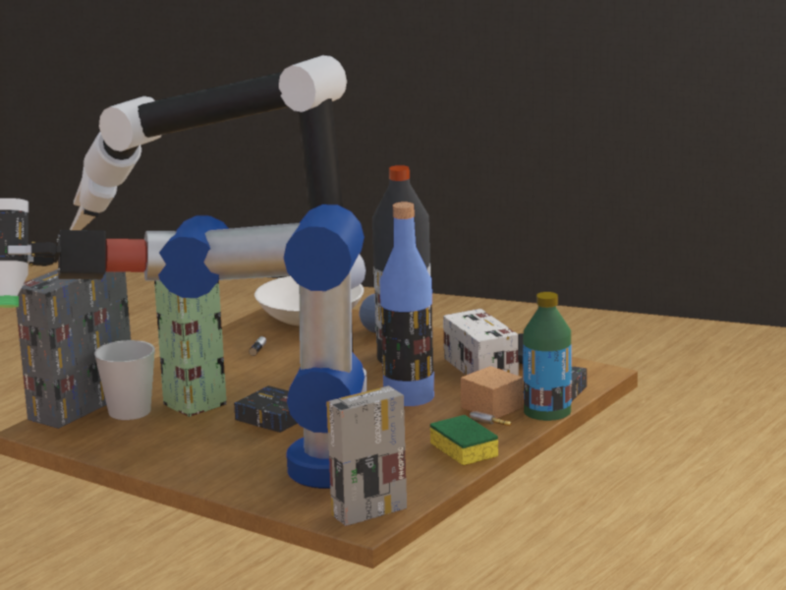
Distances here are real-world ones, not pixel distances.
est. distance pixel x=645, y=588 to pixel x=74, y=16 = 9 feet
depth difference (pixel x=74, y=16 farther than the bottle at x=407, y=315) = 10 feet
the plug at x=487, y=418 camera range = 9 feet
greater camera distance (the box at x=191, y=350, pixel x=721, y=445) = pixel x=721, y=445
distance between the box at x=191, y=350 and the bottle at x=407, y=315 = 1 foot
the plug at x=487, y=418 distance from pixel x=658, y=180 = 9 feet
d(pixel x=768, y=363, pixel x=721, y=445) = 2 feet
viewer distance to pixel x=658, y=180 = 18 feet
